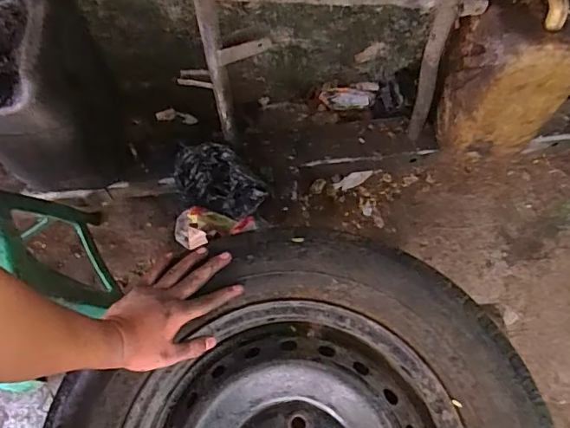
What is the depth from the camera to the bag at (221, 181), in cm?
117.6
